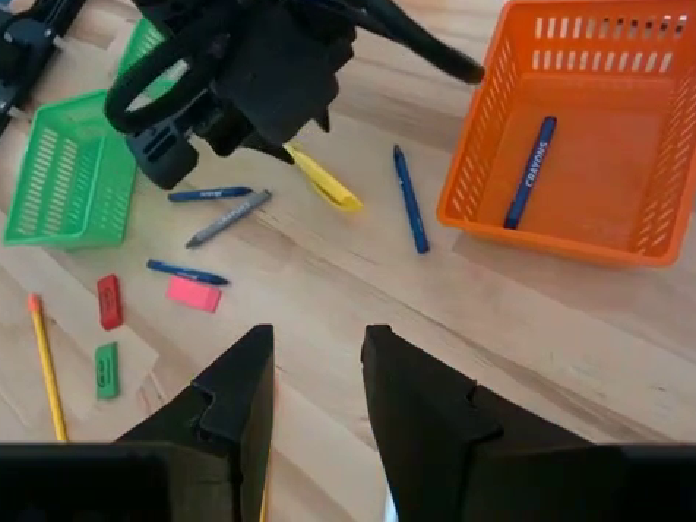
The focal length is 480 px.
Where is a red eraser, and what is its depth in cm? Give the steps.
Pixel: (108, 285)
Opposite edges: (107, 277), (113, 328)
Apparent size = √((113 - 107)² + (328 - 277)²) = 51 px
Actual size ≈ 5.0 cm
Depth = focal length · actual size / apparent size = 480 · 5.0 / 51 = 47.1 cm
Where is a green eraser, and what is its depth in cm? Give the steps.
Pixel: (108, 367)
Opposite edges: (106, 346), (108, 398)
Apparent size = √((108 - 106)² + (398 - 346)²) = 52 px
Actual size ≈ 4.6 cm
Depth = focal length · actual size / apparent size = 480 · 4.6 / 52 = 42.5 cm
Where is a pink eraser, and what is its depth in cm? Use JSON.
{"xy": [189, 293], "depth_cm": 40.4}
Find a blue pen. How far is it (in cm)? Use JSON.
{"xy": [547, 132], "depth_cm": 30.7}
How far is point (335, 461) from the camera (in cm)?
31.3
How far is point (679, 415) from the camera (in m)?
0.244
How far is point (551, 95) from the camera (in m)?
0.318
